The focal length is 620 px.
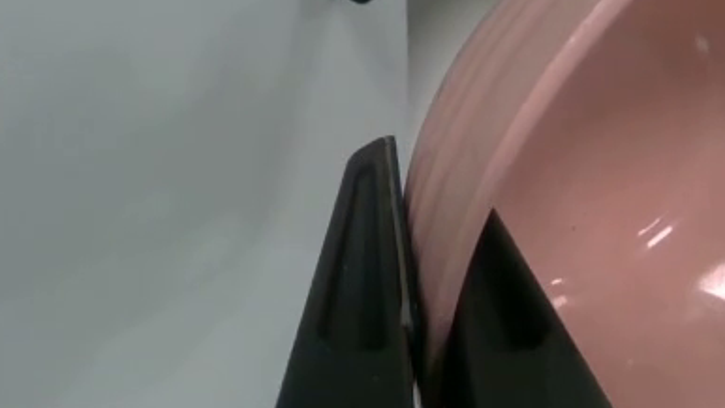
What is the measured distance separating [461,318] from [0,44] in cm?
17.7

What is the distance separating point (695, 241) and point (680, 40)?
0.05 metres

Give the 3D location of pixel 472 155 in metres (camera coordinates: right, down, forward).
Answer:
(0.014, -0.006, 0.082)

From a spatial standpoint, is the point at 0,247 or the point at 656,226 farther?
the point at 0,247

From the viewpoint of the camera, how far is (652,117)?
14.7 cm

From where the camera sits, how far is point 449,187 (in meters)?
0.09

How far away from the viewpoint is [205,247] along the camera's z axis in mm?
328

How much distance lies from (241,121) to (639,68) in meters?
0.20

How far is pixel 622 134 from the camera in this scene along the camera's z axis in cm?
14.7

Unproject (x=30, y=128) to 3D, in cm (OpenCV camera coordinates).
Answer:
(-11.5, -2.6, 21.4)

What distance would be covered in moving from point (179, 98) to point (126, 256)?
0.270ft

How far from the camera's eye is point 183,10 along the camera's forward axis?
0.23m

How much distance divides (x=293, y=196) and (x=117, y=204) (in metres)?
0.12

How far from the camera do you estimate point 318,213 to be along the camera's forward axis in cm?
39.5

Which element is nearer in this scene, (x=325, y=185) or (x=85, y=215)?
(x=85, y=215)

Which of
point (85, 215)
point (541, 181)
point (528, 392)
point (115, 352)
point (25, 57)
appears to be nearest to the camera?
point (528, 392)

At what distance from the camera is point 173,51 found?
0.24 m

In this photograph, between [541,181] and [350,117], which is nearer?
[541,181]

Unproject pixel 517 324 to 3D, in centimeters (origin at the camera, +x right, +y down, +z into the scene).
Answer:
(2.1, 1.6, 8.4)

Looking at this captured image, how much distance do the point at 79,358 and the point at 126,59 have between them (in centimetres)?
16.0

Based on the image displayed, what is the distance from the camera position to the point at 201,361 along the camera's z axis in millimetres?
393

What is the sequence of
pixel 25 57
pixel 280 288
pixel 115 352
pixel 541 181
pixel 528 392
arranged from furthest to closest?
1. pixel 280 288
2. pixel 115 352
3. pixel 25 57
4. pixel 541 181
5. pixel 528 392

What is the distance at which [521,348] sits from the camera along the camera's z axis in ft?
0.26
